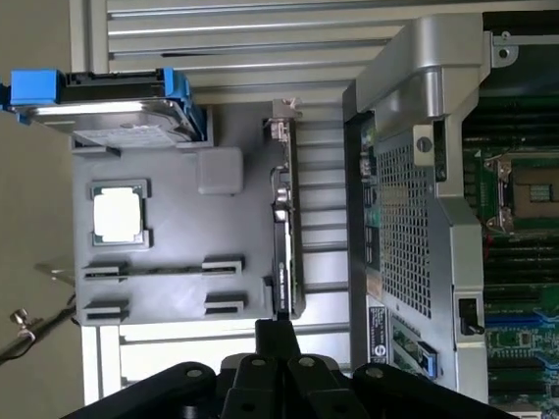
Prompt: Farther one, the blue caddy or the grey tray? Use a full sentence.
Response: Between the blue caddy and the grey tray, the one lying at greater depth is the grey tray.

Prompt: Would a 2 inches slot accommodate the small grey block widthwise?
Response: yes

Prompt: What's farther from the viewpoint: the processor chip or the gpu? Use a full sentence.
Response: Between the processor chip and the gpu, the object deeper in the scene is the processor chip.

